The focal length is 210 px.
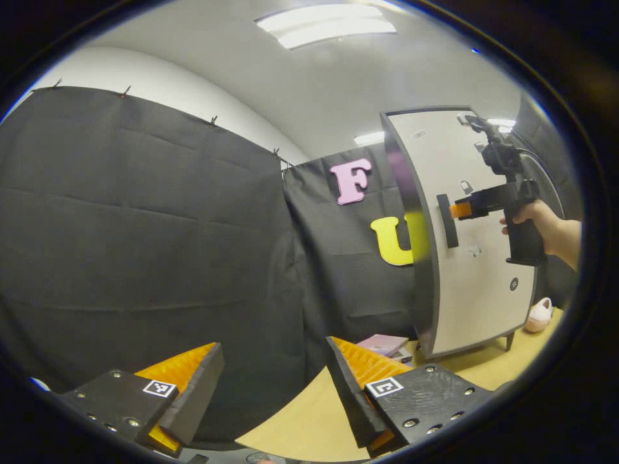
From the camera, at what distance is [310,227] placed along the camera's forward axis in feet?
4.313

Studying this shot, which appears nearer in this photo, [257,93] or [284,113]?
[257,93]

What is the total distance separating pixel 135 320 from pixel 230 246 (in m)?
0.552

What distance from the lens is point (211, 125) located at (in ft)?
3.115

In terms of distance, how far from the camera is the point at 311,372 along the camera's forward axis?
1.015m

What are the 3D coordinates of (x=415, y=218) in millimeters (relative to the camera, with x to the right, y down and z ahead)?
(342, -49, 597)

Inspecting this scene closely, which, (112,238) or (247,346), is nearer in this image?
(112,238)

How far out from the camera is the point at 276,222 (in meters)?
1.267

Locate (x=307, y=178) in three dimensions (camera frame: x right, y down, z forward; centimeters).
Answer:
(-0.7, -45.4, 149.1)

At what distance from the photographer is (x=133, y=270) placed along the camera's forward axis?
45.9 centimetres

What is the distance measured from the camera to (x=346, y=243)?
1.218 m

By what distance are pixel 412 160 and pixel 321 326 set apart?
105.6 cm

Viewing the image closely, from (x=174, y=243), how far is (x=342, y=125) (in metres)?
2.851

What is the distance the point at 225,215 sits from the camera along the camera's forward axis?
898mm

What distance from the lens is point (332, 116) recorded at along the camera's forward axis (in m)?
2.382

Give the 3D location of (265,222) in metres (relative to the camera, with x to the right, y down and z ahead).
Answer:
(-0.254, -0.062, 1.167)

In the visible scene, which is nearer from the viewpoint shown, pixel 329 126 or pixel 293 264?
pixel 293 264

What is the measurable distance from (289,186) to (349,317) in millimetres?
1080

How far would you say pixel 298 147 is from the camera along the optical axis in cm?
307.3

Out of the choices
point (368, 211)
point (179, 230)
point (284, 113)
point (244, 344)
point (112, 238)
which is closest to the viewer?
point (112, 238)

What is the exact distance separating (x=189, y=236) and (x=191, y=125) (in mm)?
681

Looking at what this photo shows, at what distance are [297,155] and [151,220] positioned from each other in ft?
8.620

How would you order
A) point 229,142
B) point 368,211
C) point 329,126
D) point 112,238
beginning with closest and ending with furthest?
point 112,238 → point 229,142 → point 368,211 → point 329,126
